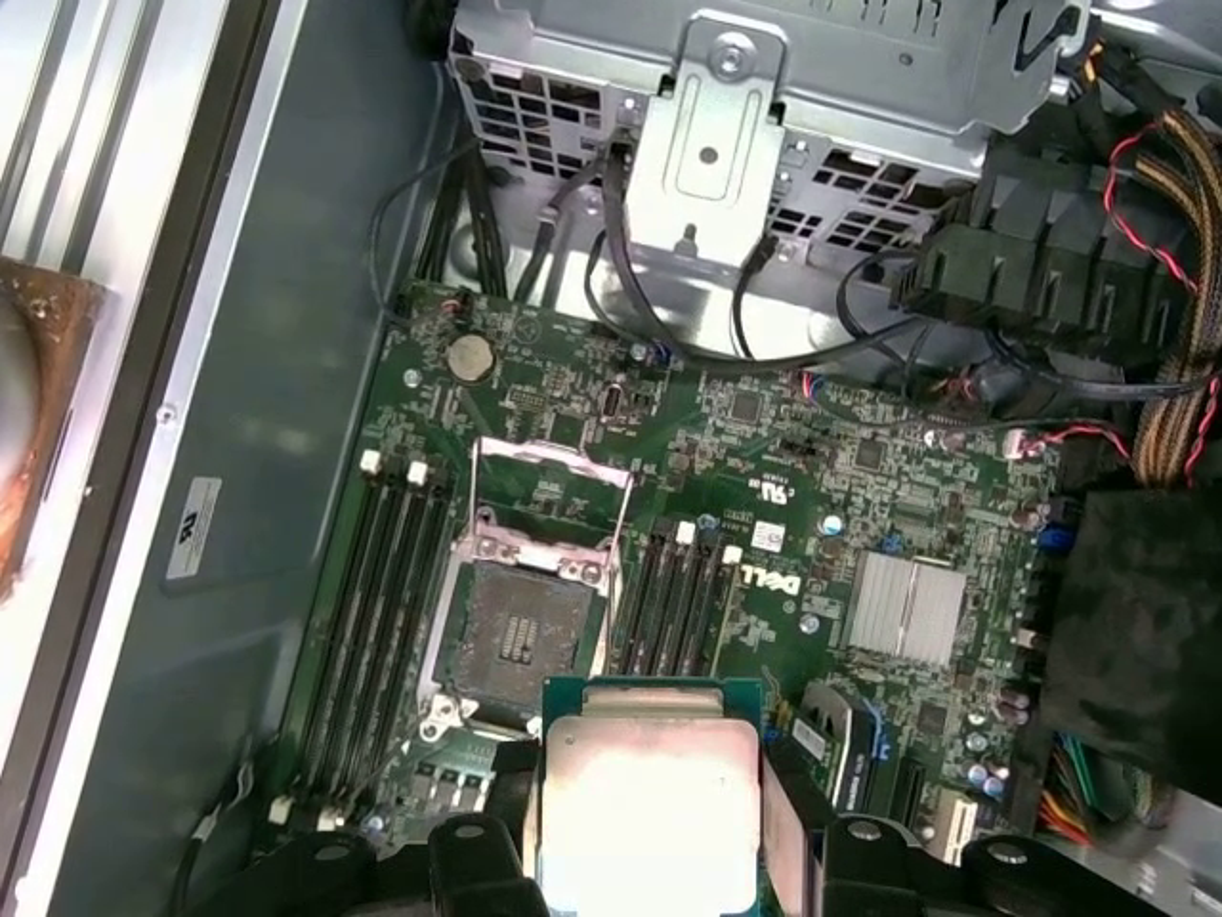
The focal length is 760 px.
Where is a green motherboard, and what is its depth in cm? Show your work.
Pixel: (787, 505)
Edges: (331, 544), (994, 702)
Size in pixels = √((994 − 331)² + (702 − 544)²) = 682 px
Physical size ≈ 29.6 cm
Depth = focal length × physical size ÷ size in pixels = 760 × 29.6 ÷ 682 = 33.0 cm
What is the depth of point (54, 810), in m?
0.176
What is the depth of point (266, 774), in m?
0.318
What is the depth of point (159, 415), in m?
0.182
